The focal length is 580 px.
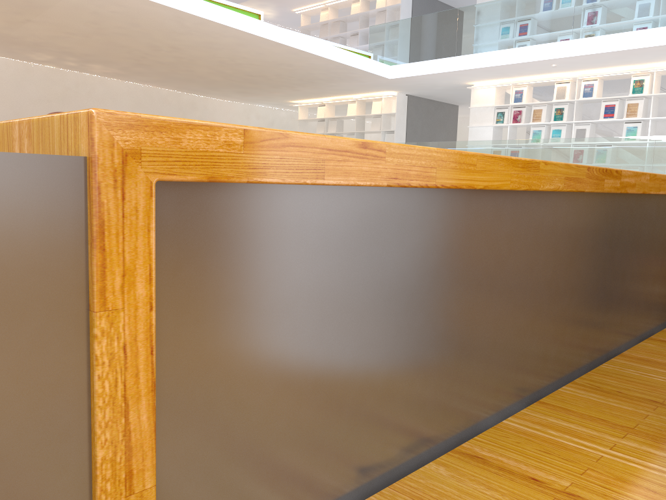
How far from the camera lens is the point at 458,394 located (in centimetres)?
82

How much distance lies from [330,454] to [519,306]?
0.45 meters

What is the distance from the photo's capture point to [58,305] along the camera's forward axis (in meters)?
0.41

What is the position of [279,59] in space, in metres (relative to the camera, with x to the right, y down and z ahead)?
(-0.86, -3.05, 9.25)

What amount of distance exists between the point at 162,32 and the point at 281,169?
28.7 ft

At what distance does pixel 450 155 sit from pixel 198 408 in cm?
43

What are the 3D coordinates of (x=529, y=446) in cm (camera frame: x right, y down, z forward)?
(28, 28, 82)

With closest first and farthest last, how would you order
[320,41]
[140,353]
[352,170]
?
[140,353] → [352,170] → [320,41]

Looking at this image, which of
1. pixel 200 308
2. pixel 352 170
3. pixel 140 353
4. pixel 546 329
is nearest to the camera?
pixel 140 353

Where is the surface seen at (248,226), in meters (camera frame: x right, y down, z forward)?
(-0.08, -0.02, 0.52)

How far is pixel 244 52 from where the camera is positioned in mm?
9004

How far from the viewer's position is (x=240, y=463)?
543 millimetres

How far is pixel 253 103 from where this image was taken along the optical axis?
13.8 m

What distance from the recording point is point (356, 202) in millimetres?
621

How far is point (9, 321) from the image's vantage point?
0.38 meters

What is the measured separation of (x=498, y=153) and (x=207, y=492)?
337 centimetres

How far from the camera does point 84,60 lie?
1003 cm

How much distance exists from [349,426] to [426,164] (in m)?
0.32

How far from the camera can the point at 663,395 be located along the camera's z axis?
1.05 metres

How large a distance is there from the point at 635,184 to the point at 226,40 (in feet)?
26.4

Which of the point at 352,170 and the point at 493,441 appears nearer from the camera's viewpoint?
the point at 352,170

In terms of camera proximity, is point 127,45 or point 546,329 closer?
point 546,329

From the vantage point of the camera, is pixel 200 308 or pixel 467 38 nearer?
pixel 200 308
